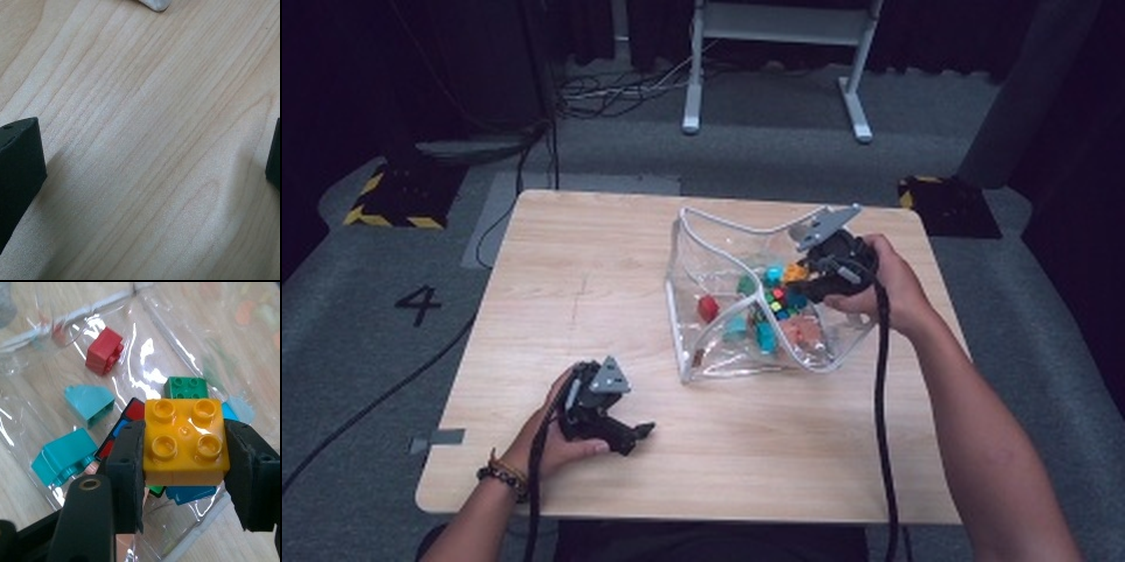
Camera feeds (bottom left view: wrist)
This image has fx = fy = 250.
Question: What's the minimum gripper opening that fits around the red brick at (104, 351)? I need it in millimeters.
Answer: 26 millimeters, roughly.

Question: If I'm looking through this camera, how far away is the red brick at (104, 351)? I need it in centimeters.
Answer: It's 22.5 centimeters away.

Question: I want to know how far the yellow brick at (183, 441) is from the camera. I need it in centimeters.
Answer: Around 8.5 centimeters.

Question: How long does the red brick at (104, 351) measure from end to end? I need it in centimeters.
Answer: I'd put the red brick at (104, 351) at 4.1 centimeters.

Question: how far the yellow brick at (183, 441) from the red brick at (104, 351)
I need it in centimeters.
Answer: Just about 16.7 centimeters.

